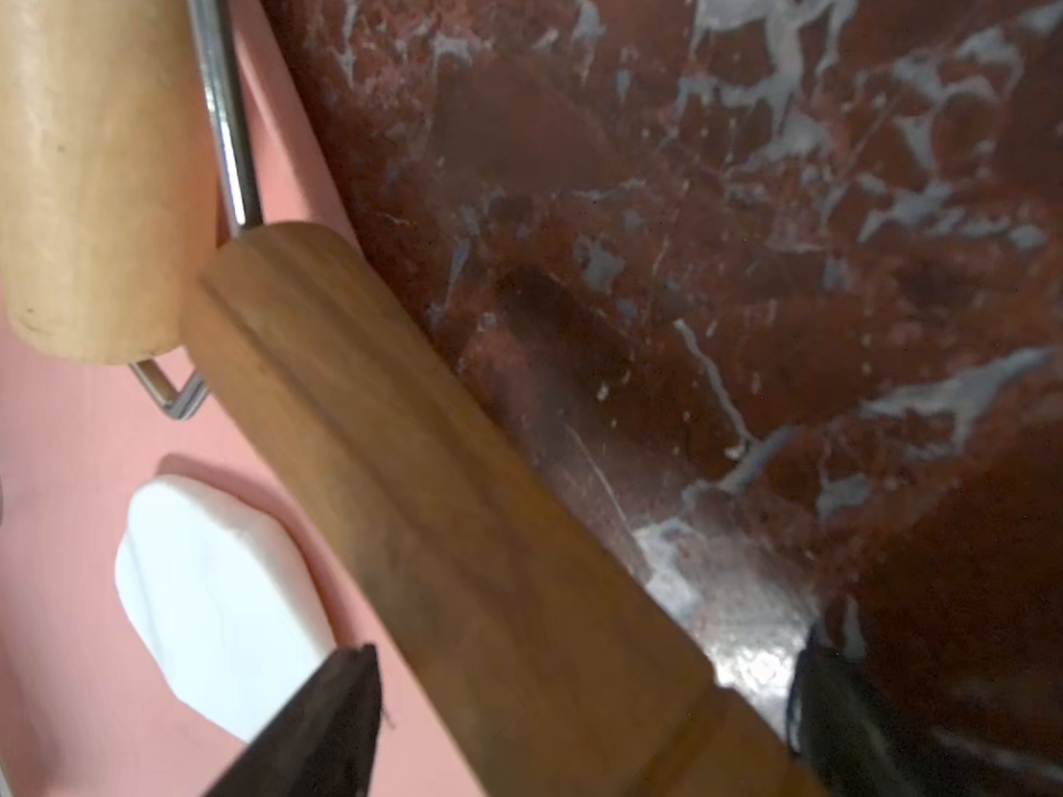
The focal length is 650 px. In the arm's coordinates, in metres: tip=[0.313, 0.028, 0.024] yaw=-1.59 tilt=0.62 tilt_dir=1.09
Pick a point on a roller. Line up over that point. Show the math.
Roller: at (71, 55)
Spot straight below the gripper: (648, 600)
Error right in the picture ≈ -0.078 m
Error up in the picture ≈ 0.084 m
Picture right, in the arm's axes = (cos(yaw), sin(yaw)) = (cos(-1.59), sin(-1.59)) = (-0.019, -1.000)
Picture up, in the arm's axes = (-sin(yaw), cos(yaw)) = (1.000, -0.019)
Move = error right × picture right + error up × picture up = -0.078 × (-0.019, -1.000) + 0.084 × (1.000, -0.019) = (0.085, 0.076) m
Goal = tip + move = (0.313, 0.028) + (0.085, 0.076) = (0.398, 0.104) m
Distance to move = √(0.085² + 0.076²) = 0.114 m
Lined up before the move (within 0.02 m)? 0.114 ≥ 0.02, so no
